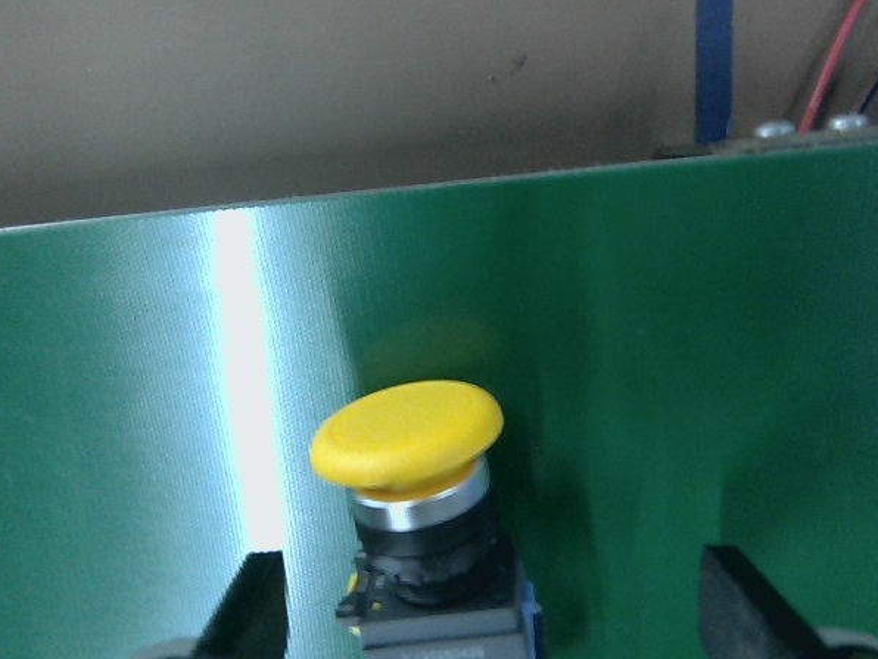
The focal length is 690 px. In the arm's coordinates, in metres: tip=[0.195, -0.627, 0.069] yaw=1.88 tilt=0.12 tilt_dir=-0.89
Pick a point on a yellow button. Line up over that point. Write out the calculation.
Yellow button: pixel (407, 438)
Spot straight below the gripper: (487, 563)
Error right in the image ≈ -0.014 m
Error up in the image ≈ 0.039 m
Image right, in the arm's axes = (cos(yaw), sin(yaw)) = (cos(1.88), sin(1.88)) = (-0.304, 0.953)
Image up, in the arm's axes = (-sin(yaw), cos(yaw)) = (-0.953, -0.304)
Move = error right · image right + error up · image up = -0.014 · (-0.304, 0.953) + 0.039 · (-0.953, -0.304) = (-0.033, -0.025) m
New position = tip + move = (0.195, -0.627) + (-0.033, -0.025) = (0.162, -0.652) m
Distance to move = √((-0.033)² + (-0.025)²) = 0.041 m
Already lined up (within 0.02 m)? 0.041 ≥ 0.02, so no
